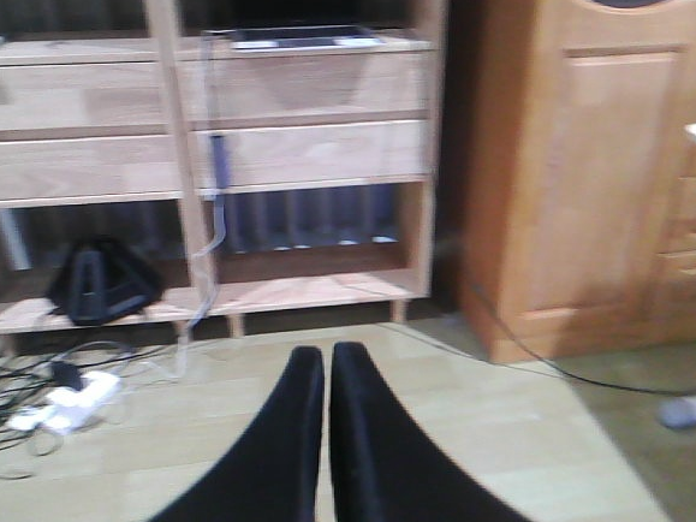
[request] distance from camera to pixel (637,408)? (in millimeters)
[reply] Maybe 1401 millimeters.
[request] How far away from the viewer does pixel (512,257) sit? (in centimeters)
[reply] Roughly 137.7 centimeters from the viewpoint.
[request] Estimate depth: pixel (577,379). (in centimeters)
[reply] Pixel (577,379) sits about 148.2 centimeters away.
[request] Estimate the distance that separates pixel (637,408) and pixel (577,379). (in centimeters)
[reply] roughly 13.9 centimeters
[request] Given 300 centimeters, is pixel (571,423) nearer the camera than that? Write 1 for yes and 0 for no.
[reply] 1
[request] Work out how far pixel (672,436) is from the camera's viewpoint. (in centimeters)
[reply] 132.7 centimeters.
